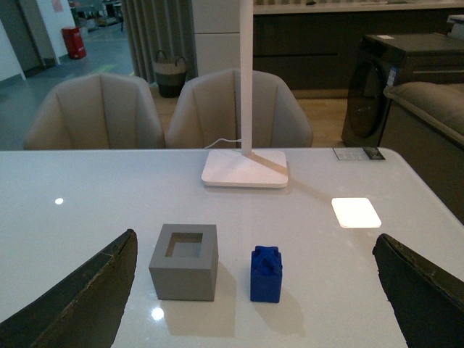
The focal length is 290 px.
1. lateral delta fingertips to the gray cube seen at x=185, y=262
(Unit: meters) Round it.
left by 0.08 meters
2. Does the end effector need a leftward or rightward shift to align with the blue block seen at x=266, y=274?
right
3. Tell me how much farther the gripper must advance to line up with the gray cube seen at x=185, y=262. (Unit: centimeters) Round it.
approximately 22 centimeters
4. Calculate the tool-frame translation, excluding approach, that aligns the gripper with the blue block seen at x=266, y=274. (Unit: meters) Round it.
right by 0.04 meters; down by 0.26 meters
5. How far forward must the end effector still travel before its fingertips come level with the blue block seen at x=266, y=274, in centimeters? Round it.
approximately 21 centimeters
